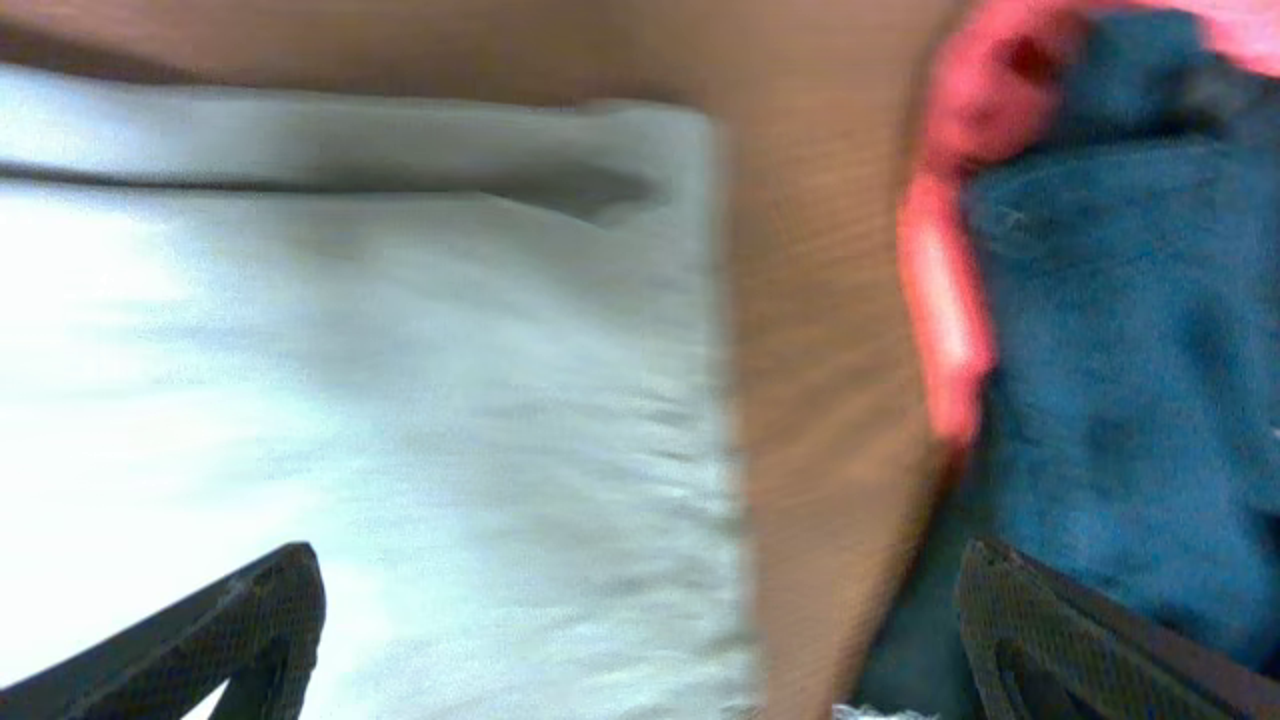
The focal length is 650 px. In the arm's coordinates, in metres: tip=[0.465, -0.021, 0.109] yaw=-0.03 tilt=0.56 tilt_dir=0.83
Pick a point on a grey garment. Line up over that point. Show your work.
Grey garment: at (367, 349)
Going straight down, the gripper lands at: (492, 462)
Error right in the picture ≈ -0.036 m
Error up in the picture ≈ 0.036 m
Picture right, in the arm's axes = (cos(yaw), sin(yaw)) = (cos(-0.03), sin(-0.03)) = (1.000, -0.030)
Picture up, in the arm's axes = (-sin(yaw), cos(yaw)) = (0.030, 1.000)
Move = error right × picture right + error up × picture up = -0.036 × (1.000, -0.030) + 0.036 × (0.030, 1.000) = (-0.035, 0.037) m
Goal = tip + move = (0.465, -0.021) + (-0.035, 0.037) = (0.430, 0.016) m
Distance to move = √((-0.035)² + 0.037²) = 0.051 m
Lined up before the move (within 0.02 m)? 0.051 ≥ 0.02, so no
